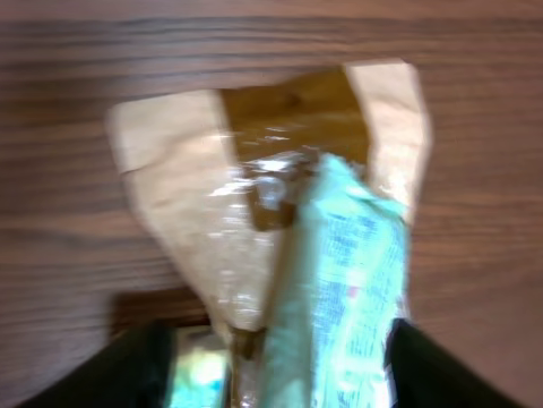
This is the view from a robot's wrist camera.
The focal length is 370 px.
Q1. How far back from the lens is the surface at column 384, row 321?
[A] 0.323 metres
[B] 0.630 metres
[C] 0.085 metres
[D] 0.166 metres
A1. [D] 0.166 metres

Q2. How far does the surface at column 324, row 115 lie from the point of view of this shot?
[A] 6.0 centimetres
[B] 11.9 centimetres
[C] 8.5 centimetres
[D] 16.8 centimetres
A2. [D] 16.8 centimetres

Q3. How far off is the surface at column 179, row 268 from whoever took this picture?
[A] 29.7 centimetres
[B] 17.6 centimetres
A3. [B] 17.6 centimetres

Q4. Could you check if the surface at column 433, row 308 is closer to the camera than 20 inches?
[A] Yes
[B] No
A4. [A] Yes

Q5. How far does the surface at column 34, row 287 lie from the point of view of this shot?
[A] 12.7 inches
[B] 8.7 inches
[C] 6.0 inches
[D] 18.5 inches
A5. [C] 6.0 inches

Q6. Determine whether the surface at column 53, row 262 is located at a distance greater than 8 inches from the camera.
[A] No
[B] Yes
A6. [A] No

